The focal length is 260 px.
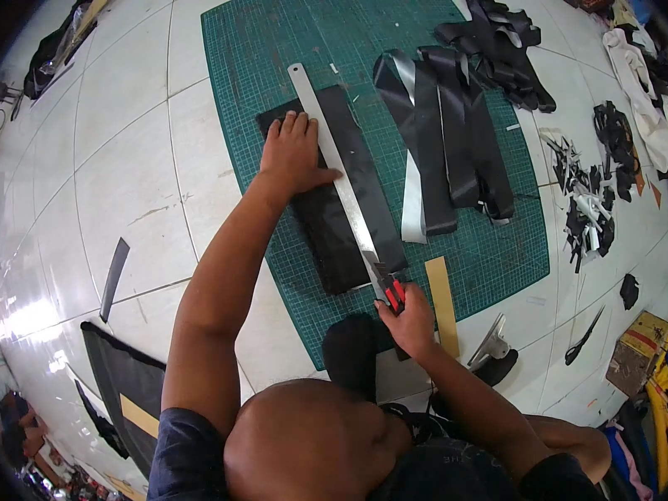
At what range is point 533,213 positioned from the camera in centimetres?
44.1

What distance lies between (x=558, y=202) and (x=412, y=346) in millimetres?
505

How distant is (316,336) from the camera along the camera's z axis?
0.477 metres

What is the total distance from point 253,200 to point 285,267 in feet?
0.617

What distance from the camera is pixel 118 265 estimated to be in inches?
18.04

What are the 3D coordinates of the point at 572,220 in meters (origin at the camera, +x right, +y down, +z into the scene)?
(0.614, -0.084, 0.443)

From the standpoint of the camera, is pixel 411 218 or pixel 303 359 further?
pixel 303 359

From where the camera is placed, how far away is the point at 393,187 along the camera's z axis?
17.12 inches

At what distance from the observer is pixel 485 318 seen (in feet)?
1.565

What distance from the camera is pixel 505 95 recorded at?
39.3cm

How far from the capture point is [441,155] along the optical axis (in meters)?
0.418

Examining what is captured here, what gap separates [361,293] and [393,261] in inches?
3.28

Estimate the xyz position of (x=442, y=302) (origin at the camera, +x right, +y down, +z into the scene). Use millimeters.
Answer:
(213, 102, 465)

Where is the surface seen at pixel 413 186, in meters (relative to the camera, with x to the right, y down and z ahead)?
(0.140, -0.114, 0.432)

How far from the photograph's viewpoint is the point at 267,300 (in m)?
0.460

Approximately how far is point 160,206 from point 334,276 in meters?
0.391

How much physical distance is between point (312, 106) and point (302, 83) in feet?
0.176

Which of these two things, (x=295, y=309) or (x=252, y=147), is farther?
(x=295, y=309)

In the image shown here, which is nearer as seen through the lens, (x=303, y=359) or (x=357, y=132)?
(x=357, y=132)

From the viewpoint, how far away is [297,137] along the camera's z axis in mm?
346

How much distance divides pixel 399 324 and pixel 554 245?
0.452m
